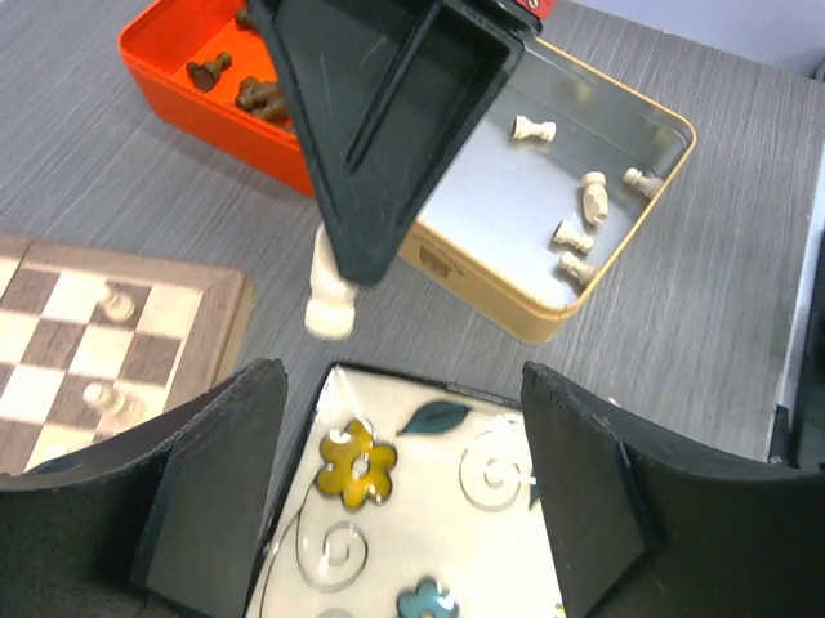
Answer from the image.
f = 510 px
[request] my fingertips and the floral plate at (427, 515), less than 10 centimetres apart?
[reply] No
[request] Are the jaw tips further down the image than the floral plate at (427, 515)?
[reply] No
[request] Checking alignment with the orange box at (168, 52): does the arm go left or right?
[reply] Left
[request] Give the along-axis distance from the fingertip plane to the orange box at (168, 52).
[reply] Roughly 33.6 centimetres
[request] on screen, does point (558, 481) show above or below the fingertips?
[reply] Below
